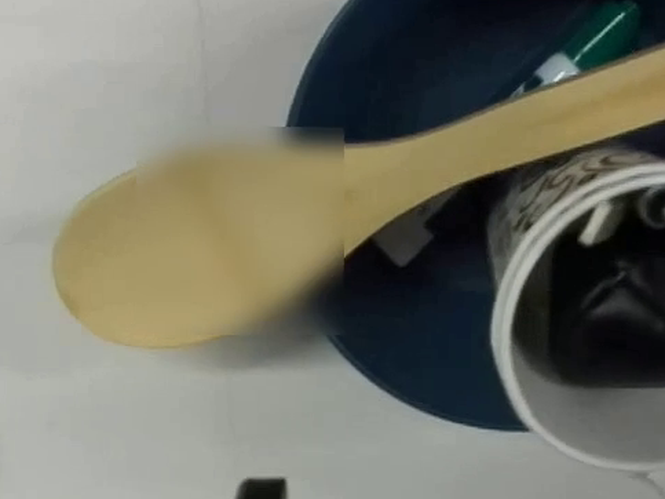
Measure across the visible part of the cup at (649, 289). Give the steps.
Real span ≈ 9.2 cm
Edges: (646, 153), (655, 466)
Span in pixels = √((655 - 646)² + (466 - 153)²) = 313 px
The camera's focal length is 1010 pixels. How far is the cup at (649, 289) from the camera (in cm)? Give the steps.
Distance from the camera = focal length × real span / span in pixels = 1010 × 9.2 / 313 = 29.7 cm
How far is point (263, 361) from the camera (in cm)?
41.8
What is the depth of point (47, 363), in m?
0.413
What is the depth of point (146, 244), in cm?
31.1
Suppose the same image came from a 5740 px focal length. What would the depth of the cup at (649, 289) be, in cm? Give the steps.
Distance from the camera = focal length × real span / span in pixels = 5740 × 9.2 / 313 = 168.7 cm
